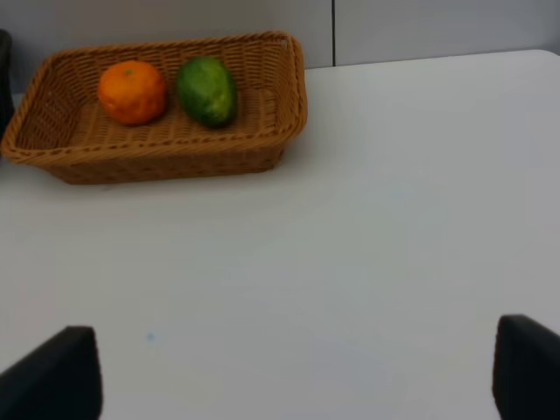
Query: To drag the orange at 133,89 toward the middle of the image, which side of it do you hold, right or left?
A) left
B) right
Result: B
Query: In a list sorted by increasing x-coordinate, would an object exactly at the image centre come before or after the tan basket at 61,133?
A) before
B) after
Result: B
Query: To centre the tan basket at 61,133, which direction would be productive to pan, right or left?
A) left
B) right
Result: A
